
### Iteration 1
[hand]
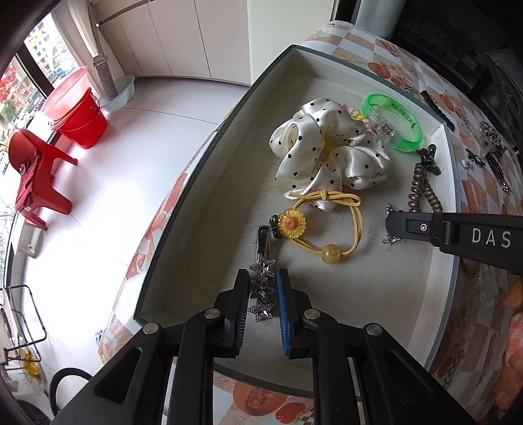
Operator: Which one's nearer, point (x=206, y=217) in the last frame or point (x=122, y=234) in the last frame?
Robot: point (x=206, y=217) in the last frame

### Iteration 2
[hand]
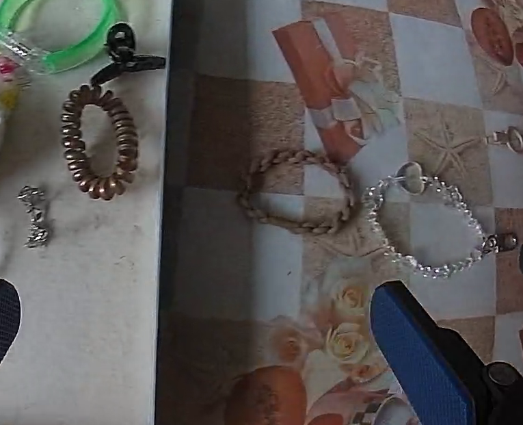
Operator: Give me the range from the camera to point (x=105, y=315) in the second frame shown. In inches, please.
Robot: roughly 7.6 inches

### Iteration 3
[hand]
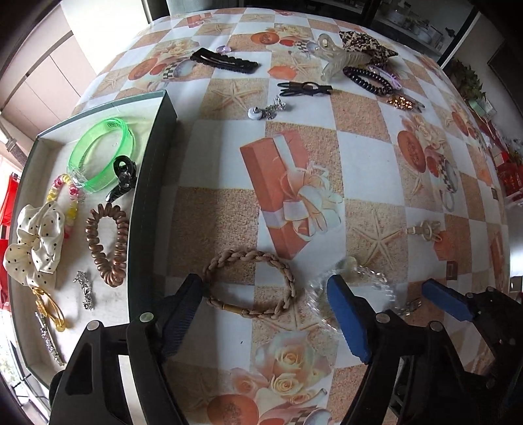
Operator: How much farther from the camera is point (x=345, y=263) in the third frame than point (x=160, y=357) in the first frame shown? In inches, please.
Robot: 3.1 inches

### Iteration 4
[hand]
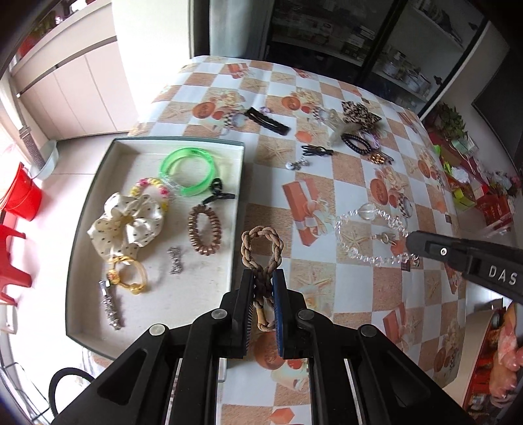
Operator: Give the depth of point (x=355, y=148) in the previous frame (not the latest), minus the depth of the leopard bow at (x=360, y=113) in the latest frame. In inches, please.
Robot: -7.3 inches
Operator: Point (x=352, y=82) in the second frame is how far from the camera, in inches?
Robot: roughly 9.5 inches
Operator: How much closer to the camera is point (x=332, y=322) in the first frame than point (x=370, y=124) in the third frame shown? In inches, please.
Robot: 3.7 inches
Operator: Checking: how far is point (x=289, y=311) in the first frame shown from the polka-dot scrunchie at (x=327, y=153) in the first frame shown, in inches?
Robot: roughly 4.1 inches
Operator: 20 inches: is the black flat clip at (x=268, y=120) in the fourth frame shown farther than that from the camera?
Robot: no
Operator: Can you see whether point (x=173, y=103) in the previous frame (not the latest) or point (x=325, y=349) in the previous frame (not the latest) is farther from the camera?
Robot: point (x=173, y=103) in the previous frame (not the latest)
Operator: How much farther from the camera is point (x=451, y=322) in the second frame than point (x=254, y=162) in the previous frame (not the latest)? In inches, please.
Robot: 2.9 inches
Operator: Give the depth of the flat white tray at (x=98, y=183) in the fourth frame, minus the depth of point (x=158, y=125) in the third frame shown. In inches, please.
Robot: 3.6 inches
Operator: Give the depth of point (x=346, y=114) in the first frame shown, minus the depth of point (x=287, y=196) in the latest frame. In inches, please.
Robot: -6.2 inches
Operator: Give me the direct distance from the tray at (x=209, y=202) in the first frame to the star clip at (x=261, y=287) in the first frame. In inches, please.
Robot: roughly 2.7 inches
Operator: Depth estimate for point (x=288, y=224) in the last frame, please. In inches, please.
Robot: roughly 10.3 inches
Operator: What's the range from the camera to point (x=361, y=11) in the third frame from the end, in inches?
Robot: roughly 10.0 inches
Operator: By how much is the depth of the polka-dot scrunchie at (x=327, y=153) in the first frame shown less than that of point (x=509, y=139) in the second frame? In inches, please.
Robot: 4.8 inches
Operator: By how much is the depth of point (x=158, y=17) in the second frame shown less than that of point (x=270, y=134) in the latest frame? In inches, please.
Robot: 3.5 inches
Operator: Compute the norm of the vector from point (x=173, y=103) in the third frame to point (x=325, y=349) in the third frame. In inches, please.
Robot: roughly 9.9 inches
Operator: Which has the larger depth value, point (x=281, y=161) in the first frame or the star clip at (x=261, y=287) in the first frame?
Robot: point (x=281, y=161) in the first frame
